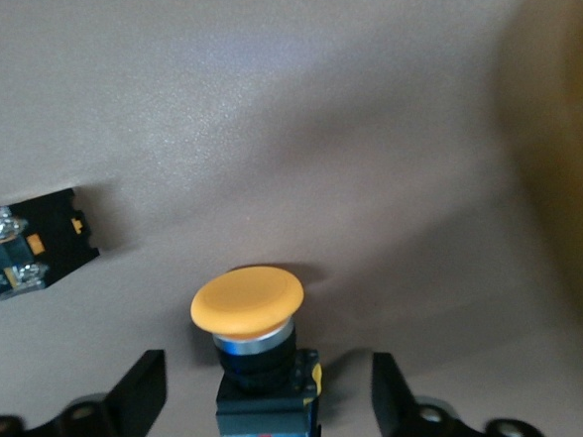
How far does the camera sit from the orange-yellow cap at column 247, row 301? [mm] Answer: approx. 128 millimeters
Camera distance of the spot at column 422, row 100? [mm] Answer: approx. 130 millimeters
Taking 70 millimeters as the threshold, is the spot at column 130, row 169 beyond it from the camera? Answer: yes
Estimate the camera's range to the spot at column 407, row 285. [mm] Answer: approx. 149 millimeters
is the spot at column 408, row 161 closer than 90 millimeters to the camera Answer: no
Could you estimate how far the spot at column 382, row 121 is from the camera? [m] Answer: approx. 0.134 meters
